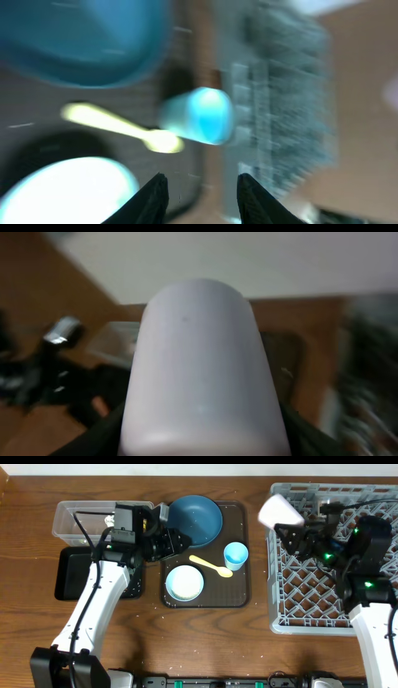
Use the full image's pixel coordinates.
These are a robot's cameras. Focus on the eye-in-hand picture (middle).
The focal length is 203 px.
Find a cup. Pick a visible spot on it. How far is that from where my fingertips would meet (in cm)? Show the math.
Where the fingertips would meet: pixel (197, 417), depth ≈ 9.5 cm
Cup: pixel (202, 356), depth ≈ 7.2 cm
Ahead = object depth − fingertip depth = 7.2 − 9.5 = -2.3 cm
Right of the fingertips ≈ 0.2 cm
Down from the fingertips ≈ -3.0 cm
Total distance = √(ahead² + right² + down²) = √((-2.3)² + 0.2² + (-3.0)²) = 3.8 cm
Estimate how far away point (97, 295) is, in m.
0.958
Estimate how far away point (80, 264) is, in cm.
88.4
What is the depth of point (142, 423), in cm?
6.3
